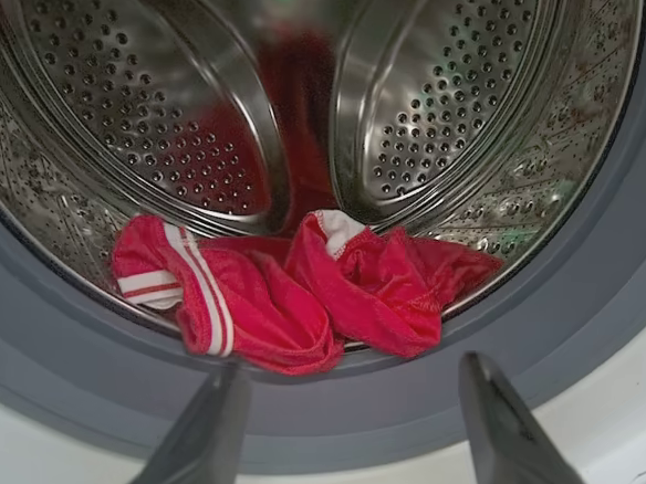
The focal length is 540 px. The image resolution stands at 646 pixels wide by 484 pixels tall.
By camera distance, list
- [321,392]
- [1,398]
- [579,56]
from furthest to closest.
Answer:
[579,56] > [321,392] > [1,398]

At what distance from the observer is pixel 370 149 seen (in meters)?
0.51

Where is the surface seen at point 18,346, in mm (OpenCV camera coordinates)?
(-113, 39, 207)

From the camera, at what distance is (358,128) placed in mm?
498

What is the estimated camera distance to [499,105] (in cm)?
48.8

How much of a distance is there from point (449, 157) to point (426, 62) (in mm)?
92

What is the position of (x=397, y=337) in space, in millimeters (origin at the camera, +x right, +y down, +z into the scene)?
(38, 50, 280)

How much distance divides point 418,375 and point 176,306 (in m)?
0.13

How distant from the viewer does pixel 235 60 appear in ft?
1.57

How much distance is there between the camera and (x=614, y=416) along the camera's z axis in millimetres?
253

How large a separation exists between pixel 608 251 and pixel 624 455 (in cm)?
11.4

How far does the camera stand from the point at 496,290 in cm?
28.2

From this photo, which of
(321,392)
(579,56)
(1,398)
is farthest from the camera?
(579,56)

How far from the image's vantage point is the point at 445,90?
48.2cm

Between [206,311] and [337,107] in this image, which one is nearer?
[206,311]

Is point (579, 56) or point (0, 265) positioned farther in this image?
point (579, 56)

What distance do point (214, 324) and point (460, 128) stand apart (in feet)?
1.06

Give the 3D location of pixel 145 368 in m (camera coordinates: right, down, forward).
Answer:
(-0.083, 0.059, 0.257)

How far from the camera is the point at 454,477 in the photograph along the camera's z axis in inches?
10.63

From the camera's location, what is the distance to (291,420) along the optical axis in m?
0.26

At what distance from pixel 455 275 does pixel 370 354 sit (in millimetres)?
67

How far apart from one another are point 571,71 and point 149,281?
0.36 m

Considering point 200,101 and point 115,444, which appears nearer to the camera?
point 115,444
